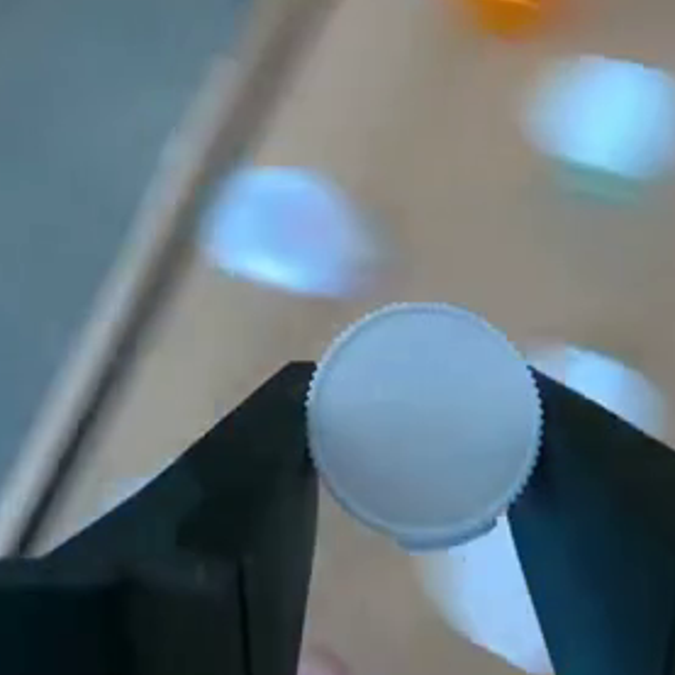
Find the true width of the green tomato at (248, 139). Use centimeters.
No green tomato in view.

